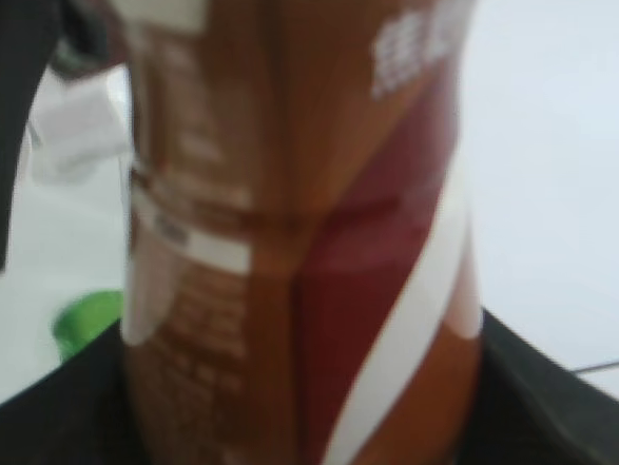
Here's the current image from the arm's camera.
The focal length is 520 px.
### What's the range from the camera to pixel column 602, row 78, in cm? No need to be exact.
I'd estimate 56 cm.

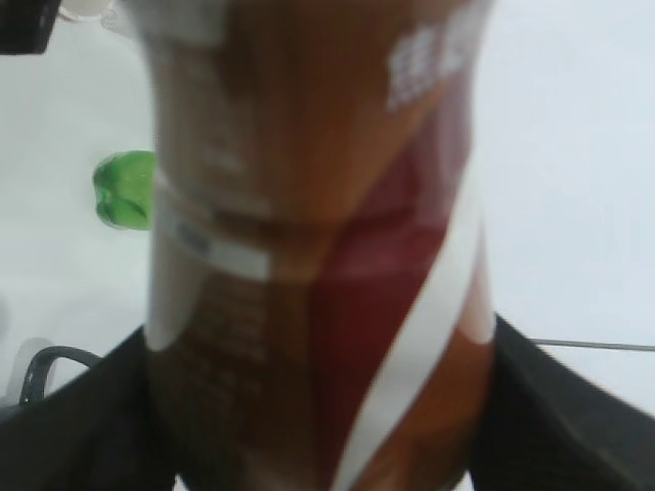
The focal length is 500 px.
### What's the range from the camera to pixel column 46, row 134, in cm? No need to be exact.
I'd estimate 35 cm.

